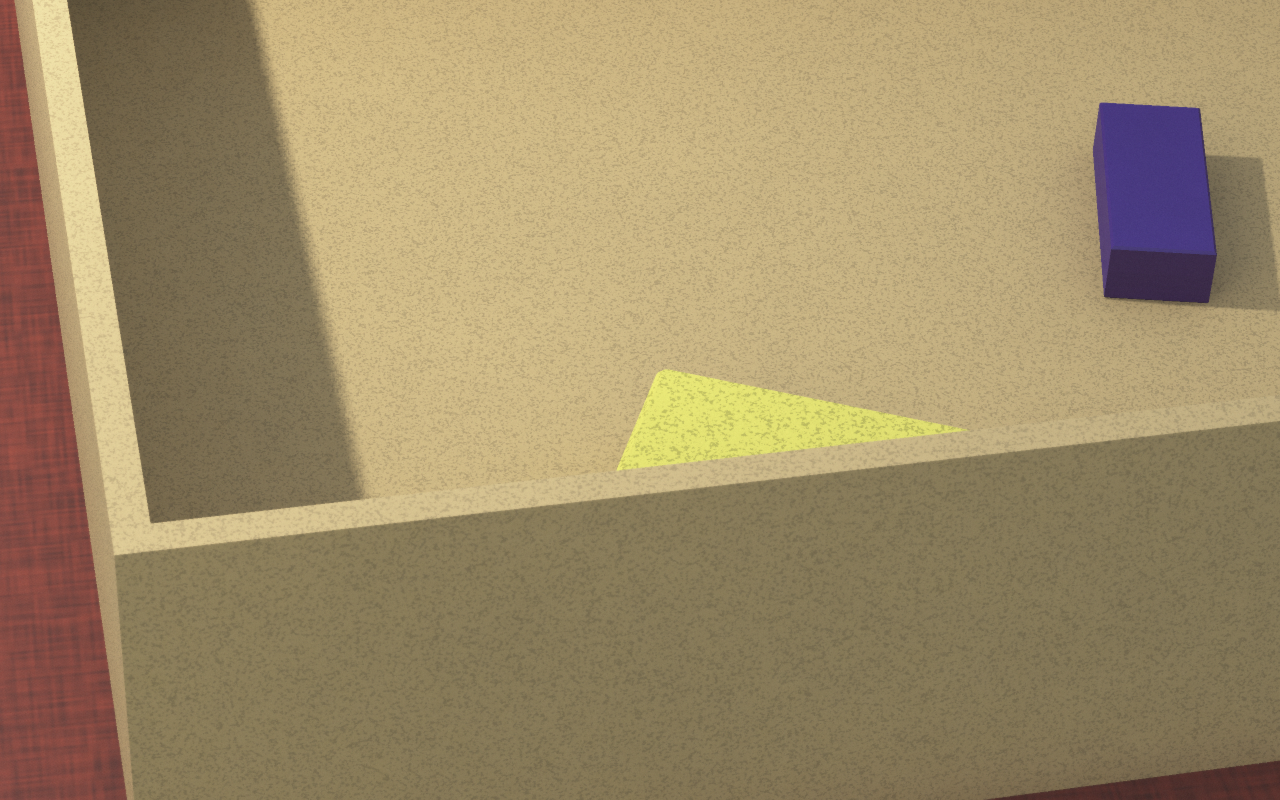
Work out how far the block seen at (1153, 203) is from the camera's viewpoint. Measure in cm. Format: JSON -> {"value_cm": 109.7}
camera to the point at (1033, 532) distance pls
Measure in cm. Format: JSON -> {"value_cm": 88.1}
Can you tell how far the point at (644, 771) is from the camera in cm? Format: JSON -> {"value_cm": 90.7}
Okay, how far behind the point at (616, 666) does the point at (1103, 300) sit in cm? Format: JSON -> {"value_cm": 21.1}
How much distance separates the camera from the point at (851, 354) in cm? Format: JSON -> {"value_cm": 106.9}
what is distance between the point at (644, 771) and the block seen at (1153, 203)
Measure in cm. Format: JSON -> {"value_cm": 28.6}
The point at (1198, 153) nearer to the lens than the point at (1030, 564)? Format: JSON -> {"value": false}
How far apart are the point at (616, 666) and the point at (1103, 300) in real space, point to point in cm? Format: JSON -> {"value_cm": 27.2}
